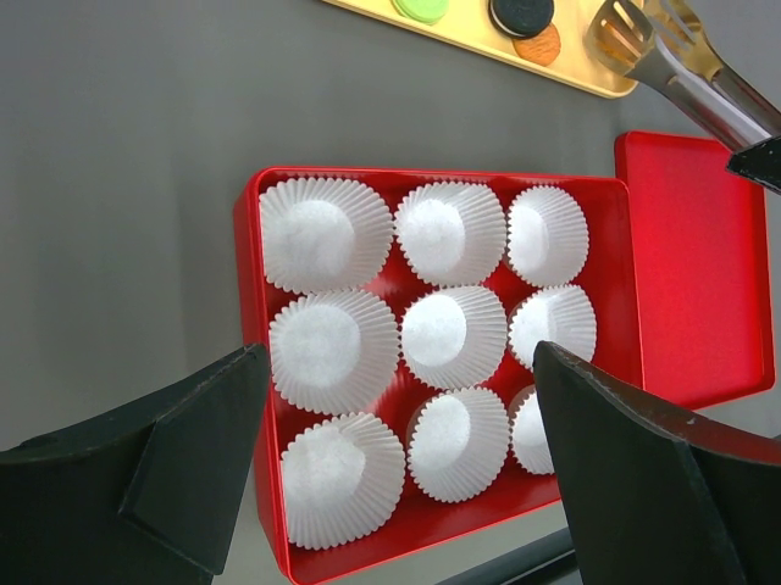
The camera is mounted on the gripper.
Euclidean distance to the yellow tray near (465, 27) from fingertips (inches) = 11.1
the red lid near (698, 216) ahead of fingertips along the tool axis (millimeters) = 261
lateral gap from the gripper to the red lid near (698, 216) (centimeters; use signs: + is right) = 27.9
